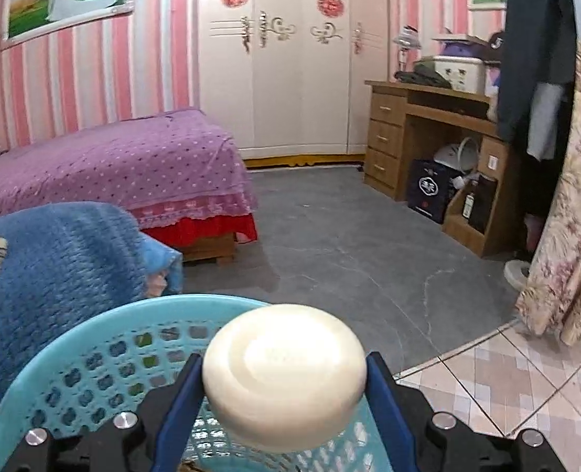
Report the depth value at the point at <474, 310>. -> ~0.99 m
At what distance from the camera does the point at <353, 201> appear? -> ~1.89 m
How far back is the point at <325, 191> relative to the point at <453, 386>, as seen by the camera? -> ~1.33 m
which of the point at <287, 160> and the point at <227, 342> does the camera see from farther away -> The point at <287, 160>
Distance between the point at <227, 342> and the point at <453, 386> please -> ~0.83 m
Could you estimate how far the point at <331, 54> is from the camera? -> ~2.28 m
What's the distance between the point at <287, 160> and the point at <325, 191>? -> ~0.65 m
